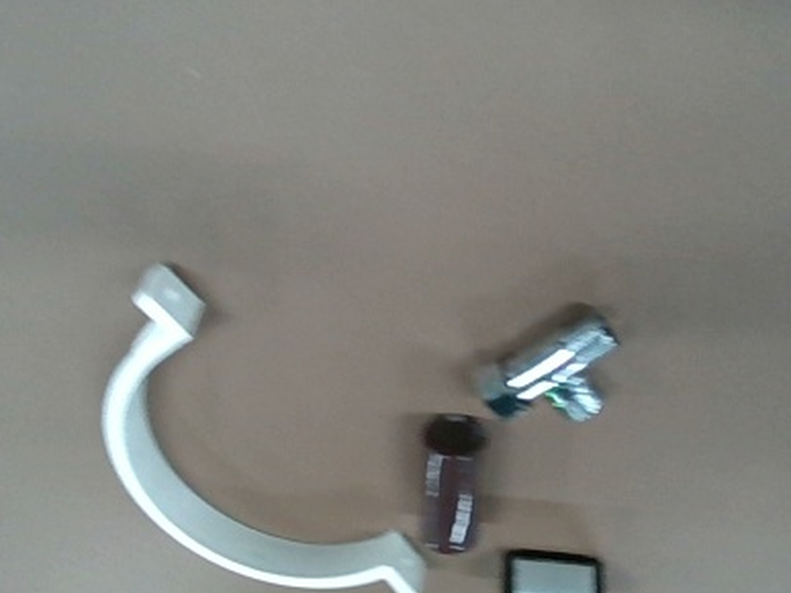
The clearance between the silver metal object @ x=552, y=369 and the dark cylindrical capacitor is 2.2 cm.
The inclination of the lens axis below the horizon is 60 degrees.
